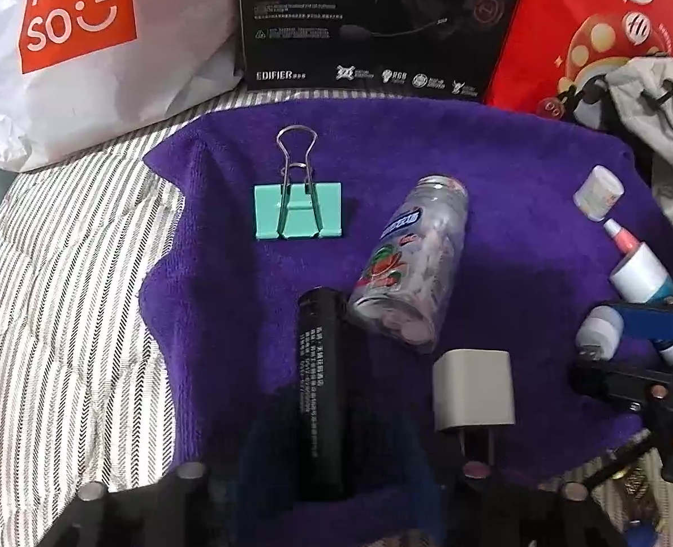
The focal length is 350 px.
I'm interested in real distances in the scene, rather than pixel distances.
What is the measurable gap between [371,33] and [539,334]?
239 millimetres

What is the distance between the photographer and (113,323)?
0.479 feet

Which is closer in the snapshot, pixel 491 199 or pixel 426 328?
pixel 426 328

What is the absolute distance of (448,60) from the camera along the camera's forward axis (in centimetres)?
24.0

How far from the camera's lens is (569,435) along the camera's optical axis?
122 millimetres

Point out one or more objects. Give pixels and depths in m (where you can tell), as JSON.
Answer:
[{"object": "black box", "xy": [371, 7]}, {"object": "grey charger cube", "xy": [474, 388], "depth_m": 0.110}, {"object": "mint binder clip", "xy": [298, 208], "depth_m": 0.163}, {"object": "purple towel", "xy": [518, 171], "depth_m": 0.220}, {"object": "red box", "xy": [609, 18]}, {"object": "clear pill bottle", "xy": [411, 261]}]

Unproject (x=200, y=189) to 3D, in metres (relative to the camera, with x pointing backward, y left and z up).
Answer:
(-0.145, 0.061, 0.039)

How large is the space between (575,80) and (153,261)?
35.0cm

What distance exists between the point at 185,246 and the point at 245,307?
36 mm

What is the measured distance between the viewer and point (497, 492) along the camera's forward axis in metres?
0.061

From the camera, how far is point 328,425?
10.7 cm

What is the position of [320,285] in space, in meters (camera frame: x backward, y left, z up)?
(-0.156, 0.007, -0.005)

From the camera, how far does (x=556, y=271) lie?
17.4 cm

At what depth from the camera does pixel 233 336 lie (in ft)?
0.414

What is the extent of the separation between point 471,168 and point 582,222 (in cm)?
9.1

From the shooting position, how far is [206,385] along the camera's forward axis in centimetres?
10.2

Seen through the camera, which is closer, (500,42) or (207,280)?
(207,280)

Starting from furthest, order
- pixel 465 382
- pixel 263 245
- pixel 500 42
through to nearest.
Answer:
pixel 500 42 > pixel 263 245 > pixel 465 382
